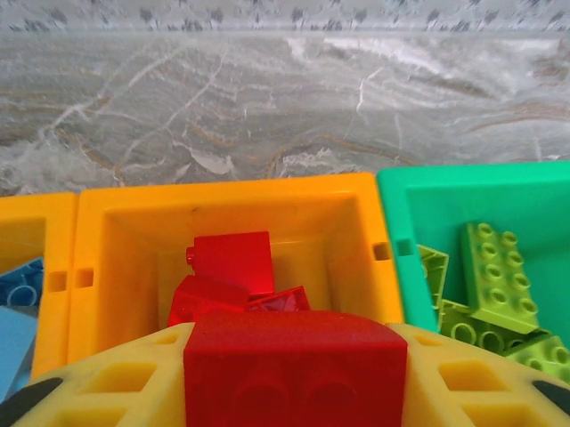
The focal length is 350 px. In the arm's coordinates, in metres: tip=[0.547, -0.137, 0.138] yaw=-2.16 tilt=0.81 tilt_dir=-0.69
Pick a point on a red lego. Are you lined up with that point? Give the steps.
Red lego: pixel (294, 360)
Going straight down, the gripper lands at: (294, 345)
Error right in the picture ≈ -0.003 m
Error up in the picture ≈ -0.002 m
Picture right, in the arm's axes = (cos(yaw), sin(yaw)) = (cos(-2.16), sin(-2.16)) = (-0.556, -0.831)
Picture up, in the arm's axes = (-sin(yaw), cos(yaw)) = (0.831, -0.556)
Move = error right × picture right + error up × picture up = -0.003 × (-0.556, -0.831) + (-0.002) × (0.831, -0.556) = (0.000, 0.004) m
New position = tip + move = (0.547, -0.137) + (0.000, 0.004) = (0.547, -0.133) m
Distance to move = √(0.000² + 0.004²) = 0.004 m
Lined up (within 0.02 m)? 0.004 < 0.02, so yes
